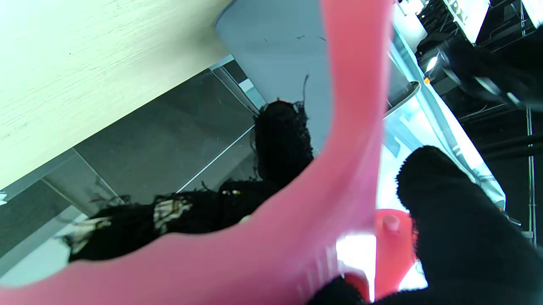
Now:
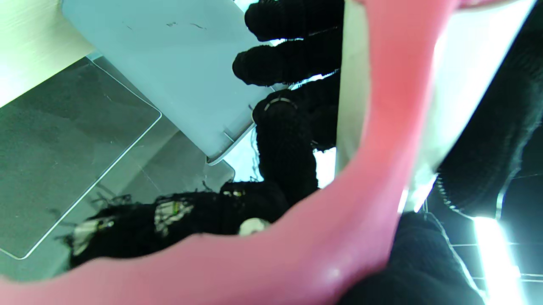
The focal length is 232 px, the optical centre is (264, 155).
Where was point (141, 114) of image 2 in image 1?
[242, 118]
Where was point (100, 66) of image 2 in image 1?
[217, 75]
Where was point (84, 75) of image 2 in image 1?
[204, 81]
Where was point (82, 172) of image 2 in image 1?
[193, 160]
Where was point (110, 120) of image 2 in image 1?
[219, 120]
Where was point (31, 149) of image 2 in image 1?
[162, 135]
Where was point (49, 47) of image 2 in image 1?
[196, 55]
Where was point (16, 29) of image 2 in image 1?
[185, 39]
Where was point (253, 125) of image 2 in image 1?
hidden
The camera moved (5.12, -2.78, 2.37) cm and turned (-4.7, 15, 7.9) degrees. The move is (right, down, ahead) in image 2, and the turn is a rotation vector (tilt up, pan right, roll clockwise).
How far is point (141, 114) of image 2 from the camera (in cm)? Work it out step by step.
In image 1: (242, 118)
Lens distortion: small
Without the rotation = (242, 118) rotated by (4.7, -15, -7.9) degrees = (170, 103)
Shift in x = 170 - 141 = 29 px
Pixels from centre = 170 - 264 = -94 px
Depth = (focal length * move right - pixels from centre * move ahead) / shift = (232 * 5.12 - (-94) * 2.37) / 29 = (1187.84 - (-222.78)) / 29 = 1410.62 / 29 = 48.6 cm
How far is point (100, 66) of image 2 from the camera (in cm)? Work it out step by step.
In image 1: (217, 75)
Lens distortion: small
Without the rotation = (217, 75) rotated by (4.7, -15, -7.9) degrees = (132, 56)
Shift in x = 132 - 100 = 32 px
Pixels from centre = 132 - 264 = -132 px
Depth = (focal length * move right - pixels from centre * move ahead) / shift = (232 * 5.12 - (-132) * 2.37) / 32 = (1187.84 - (-312.84)) / 32 = 1500.68 / 32 = 46.9 cm
